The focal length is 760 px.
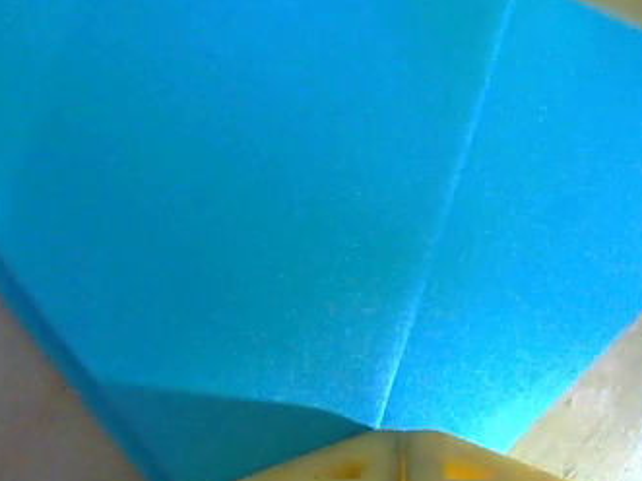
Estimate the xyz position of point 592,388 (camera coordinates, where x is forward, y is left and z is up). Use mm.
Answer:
(118, -43, -23)

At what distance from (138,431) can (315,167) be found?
0.030m

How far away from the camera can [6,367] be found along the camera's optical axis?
0.066 m

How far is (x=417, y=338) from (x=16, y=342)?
4.6cm

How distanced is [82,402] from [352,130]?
0.036 meters

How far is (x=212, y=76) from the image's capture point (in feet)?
0.224

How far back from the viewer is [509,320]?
0.334ft

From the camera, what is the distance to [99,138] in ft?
0.211

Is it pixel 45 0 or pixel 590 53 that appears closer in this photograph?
pixel 45 0

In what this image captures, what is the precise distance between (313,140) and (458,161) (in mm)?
21

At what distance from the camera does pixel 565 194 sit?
10.1 cm

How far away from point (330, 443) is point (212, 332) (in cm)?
2.3

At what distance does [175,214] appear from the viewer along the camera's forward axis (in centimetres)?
7.0

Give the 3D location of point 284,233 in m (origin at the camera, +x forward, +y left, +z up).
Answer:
(0.078, 0.004, 0.001)

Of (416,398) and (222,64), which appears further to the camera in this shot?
(416,398)

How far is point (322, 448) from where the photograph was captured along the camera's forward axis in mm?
88

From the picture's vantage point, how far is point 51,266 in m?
0.065

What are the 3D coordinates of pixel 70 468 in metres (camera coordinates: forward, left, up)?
(0.073, 0.022, -0.020)

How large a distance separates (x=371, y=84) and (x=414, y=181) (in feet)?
0.043

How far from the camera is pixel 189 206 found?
2.79 inches

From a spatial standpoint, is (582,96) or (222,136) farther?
(582,96)
